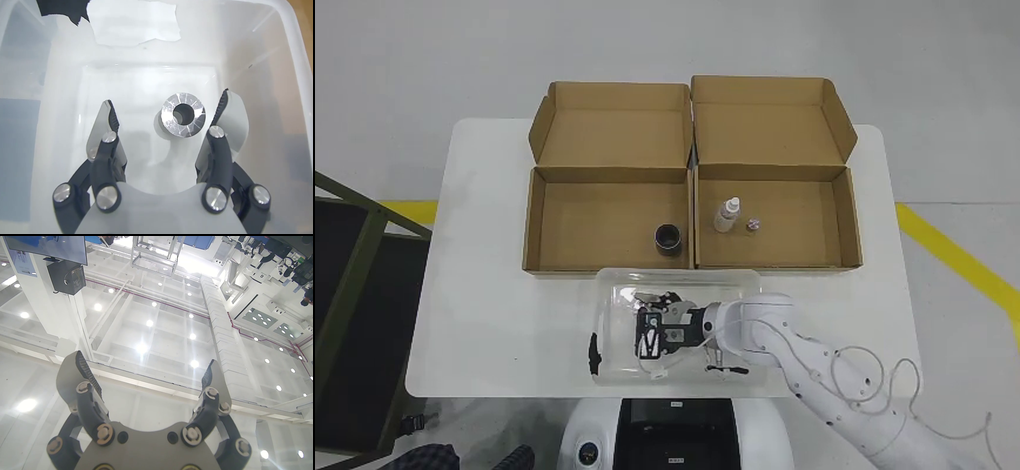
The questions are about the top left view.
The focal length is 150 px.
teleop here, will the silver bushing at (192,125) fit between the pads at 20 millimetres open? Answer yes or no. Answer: no
